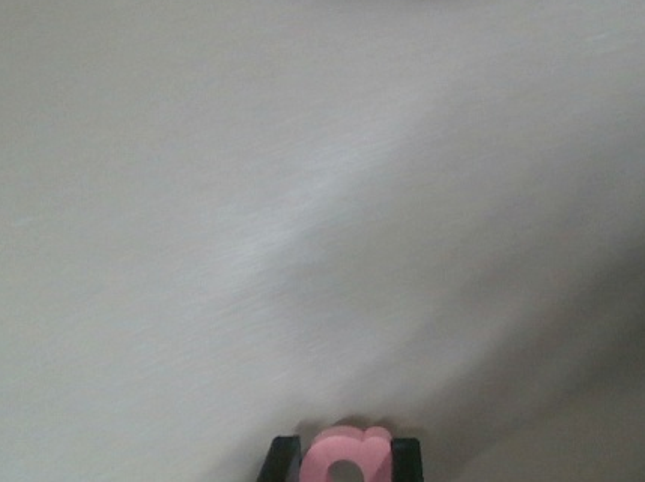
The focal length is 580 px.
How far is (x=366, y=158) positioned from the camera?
16.8 cm

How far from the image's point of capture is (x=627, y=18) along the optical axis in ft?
0.51

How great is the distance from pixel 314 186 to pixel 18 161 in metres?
0.09

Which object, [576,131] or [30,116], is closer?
[576,131]

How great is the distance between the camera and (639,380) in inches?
6.08

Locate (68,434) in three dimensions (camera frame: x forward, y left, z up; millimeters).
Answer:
(185, 78, -60)

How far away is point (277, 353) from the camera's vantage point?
0.17 m

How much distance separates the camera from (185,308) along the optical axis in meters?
0.18

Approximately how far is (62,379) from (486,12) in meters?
0.17

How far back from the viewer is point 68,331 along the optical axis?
0.606ft

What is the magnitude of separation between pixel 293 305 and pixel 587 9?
11.8 cm

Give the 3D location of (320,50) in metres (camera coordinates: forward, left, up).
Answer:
(0.171, 0.000, 0.055)

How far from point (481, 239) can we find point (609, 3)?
0.07 m

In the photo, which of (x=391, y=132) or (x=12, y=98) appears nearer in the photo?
(x=391, y=132)

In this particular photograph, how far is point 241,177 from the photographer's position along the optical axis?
17.5 centimetres

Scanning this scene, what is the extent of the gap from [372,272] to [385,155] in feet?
0.11

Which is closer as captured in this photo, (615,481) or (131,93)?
(615,481)

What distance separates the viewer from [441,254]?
16.5 centimetres

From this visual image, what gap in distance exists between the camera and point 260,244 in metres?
0.17

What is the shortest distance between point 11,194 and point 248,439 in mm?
104

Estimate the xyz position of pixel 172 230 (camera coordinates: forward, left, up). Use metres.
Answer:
(0.179, 0.044, 0.003)
